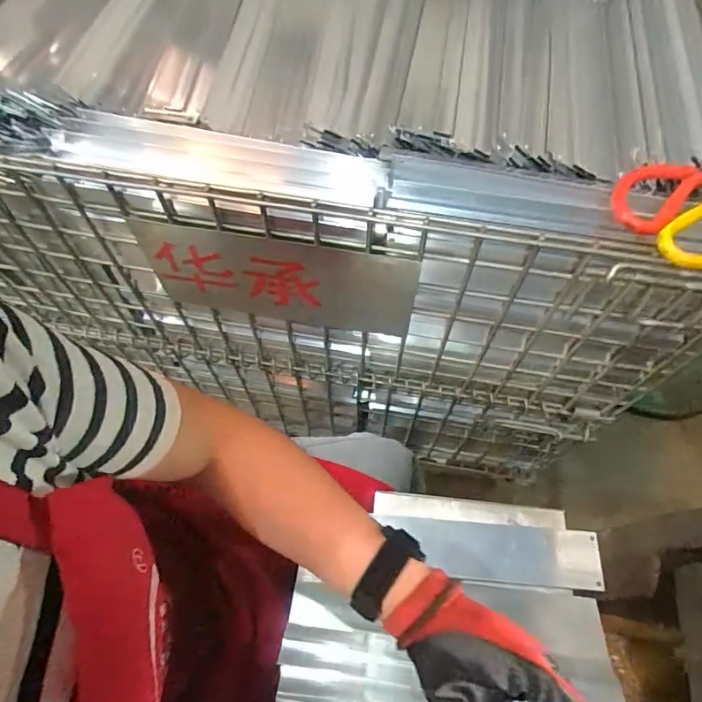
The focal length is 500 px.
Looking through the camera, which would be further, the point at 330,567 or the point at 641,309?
the point at 641,309

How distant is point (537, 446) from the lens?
2.824ft

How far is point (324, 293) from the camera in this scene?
1.833ft

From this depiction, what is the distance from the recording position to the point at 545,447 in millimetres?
857

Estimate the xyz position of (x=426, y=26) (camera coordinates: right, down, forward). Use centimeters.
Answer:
(11.3, -48.8, 74.5)

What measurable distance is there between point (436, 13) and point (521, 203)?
45.2 cm

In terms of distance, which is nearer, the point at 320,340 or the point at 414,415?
the point at 320,340

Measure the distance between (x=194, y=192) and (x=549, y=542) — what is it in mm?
526

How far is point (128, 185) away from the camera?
0.46 m

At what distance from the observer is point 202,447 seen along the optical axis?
37.2 centimetres

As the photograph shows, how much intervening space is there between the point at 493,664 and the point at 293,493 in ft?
0.56

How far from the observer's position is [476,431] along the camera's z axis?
2.807 feet

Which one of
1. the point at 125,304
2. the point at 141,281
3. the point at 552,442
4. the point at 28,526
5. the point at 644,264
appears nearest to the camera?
the point at 28,526

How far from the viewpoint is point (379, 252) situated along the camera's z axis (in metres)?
0.49

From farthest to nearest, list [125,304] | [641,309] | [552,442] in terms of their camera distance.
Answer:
1. [552,442]
2. [125,304]
3. [641,309]

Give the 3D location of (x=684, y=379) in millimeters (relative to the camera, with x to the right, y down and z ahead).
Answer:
(760, 65, 1131)

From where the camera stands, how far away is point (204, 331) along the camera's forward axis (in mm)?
707

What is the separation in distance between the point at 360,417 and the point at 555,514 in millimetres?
389

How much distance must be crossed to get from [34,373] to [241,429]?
0.17 m

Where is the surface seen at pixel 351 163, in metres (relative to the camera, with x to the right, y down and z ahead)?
(0.000, -0.186, 0.491)

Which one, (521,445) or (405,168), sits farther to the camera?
(521,445)

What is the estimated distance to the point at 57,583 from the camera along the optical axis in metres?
0.23

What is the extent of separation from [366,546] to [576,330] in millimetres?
338
